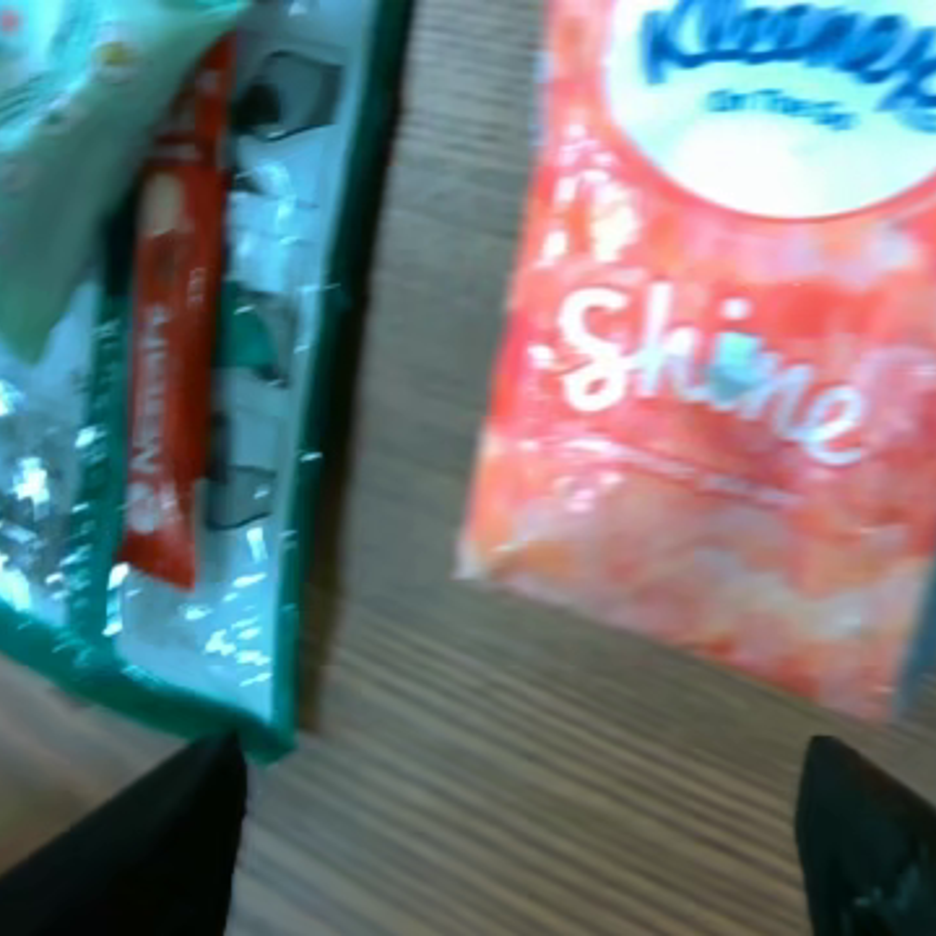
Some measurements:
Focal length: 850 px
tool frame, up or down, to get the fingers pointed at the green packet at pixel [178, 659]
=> Down
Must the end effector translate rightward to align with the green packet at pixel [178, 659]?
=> No
